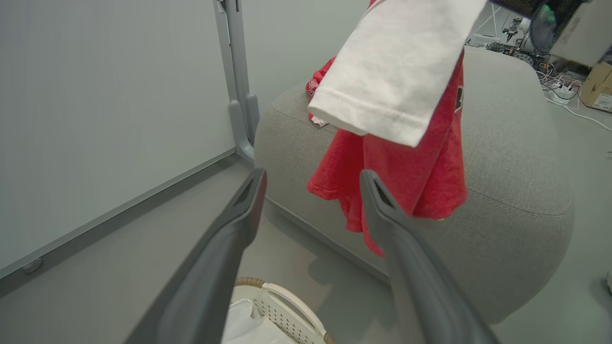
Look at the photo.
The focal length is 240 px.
<question>For this photo, is the spot at 324,126 or the spot at 366,190 closer to the camera?</question>
<answer>The spot at 366,190</answer>
<question>In this picture, how far from the camera is the spot at 50,211?</question>
<answer>0.444 metres</answer>
<question>How far does the spot at 283,70 lie from the point of view of this shot?</question>
<answer>0.817 metres</answer>
<question>Is the spot at 133,29 nearer the camera than the spot at 168,255 is? Return a boolean.</question>
<answer>True</answer>
<question>Where along the depth axis is the spot at 53,136, counting from the camera?</question>
<answer>0.407 metres</answer>
